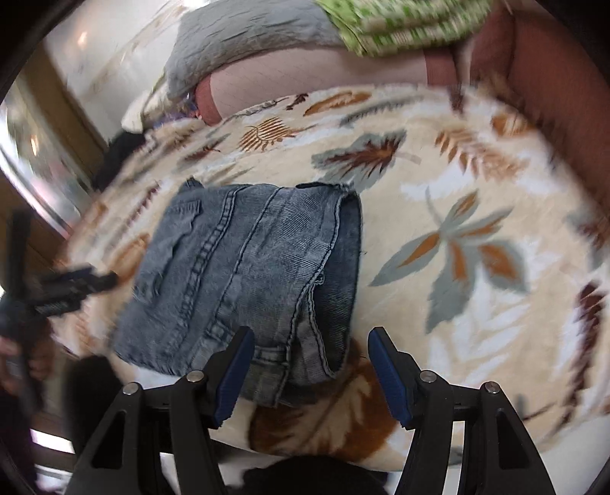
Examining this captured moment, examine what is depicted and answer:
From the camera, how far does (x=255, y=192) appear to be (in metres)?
0.208

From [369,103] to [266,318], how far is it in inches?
18.93

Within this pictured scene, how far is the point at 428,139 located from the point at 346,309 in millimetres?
294

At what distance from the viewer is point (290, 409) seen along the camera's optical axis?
0.160 metres

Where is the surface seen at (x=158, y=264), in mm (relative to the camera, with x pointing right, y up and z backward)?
(-151, 5, -201)

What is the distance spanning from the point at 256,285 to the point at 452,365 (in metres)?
0.161

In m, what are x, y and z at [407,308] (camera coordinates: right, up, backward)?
(0.078, -0.031, -0.172)

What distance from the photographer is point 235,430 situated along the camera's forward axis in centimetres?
16.5

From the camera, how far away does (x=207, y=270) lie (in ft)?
0.599

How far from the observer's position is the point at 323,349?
13.6 cm

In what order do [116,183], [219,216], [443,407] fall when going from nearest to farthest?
1. [443,407]
2. [219,216]
3. [116,183]

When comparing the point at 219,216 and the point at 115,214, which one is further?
the point at 115,214

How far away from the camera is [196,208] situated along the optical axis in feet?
0.740

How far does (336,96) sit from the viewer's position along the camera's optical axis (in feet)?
1.493

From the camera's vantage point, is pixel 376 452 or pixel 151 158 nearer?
pixel 376 452

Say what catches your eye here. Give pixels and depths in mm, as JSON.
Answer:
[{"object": "leaf-print blanket", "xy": [476, 236], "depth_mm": 185}, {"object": "pants", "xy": [251, 281], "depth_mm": 173}]

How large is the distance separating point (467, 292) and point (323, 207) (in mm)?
145

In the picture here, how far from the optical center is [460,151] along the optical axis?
25.7cm
